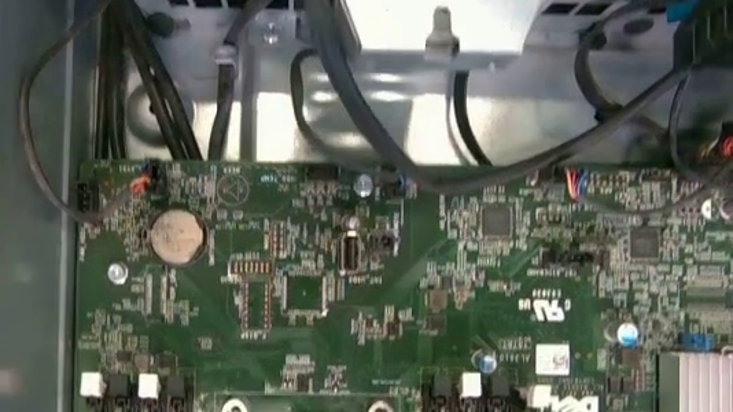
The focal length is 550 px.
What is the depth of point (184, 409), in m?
0.203
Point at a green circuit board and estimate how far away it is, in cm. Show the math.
Pixel: (310, 294)
Opposite edges: (76, 363), (657, 372)
Apparent size = √((657 - 76)² + (372 - 363)²) = 581 px
True size ≈ 22.4 cm
Depth = focal length × true size / apparent size = 550 × 22.4 / 581 = 21.2 cm
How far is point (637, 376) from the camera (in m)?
0.208
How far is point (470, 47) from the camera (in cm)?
13.0
